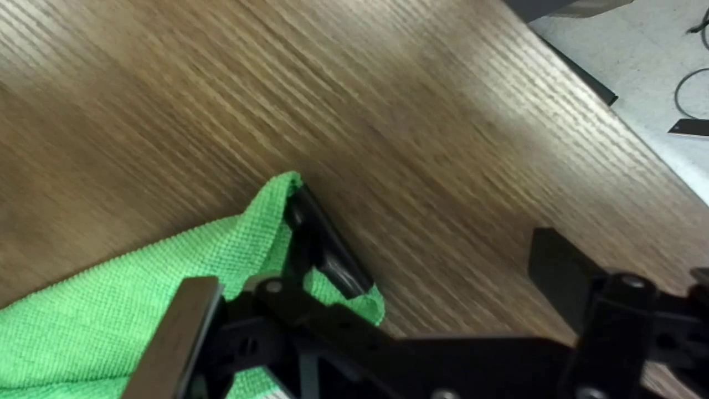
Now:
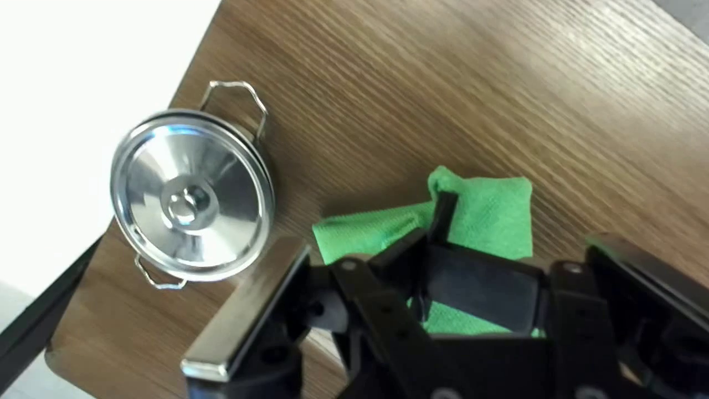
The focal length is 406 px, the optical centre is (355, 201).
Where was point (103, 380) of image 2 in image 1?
out of view
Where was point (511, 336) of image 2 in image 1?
on the gripper
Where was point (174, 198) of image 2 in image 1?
out of view
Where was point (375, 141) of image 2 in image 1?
[112, 162]
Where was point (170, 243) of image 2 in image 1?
out of view
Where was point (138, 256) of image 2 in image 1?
out of view
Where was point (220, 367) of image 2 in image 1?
on the gripper
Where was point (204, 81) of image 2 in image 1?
out of view
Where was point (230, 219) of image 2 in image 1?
out of view
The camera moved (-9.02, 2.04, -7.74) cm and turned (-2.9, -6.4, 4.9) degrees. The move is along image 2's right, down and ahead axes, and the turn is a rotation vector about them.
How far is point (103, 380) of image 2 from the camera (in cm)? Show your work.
In image 1: out of view, so can't triangulate
Estimated depth ≈ 32.7 cm
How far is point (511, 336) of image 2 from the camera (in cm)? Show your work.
In image 1: it moves with the camera, so can't triangulate
Estimated depth ≈ 9.2 cm
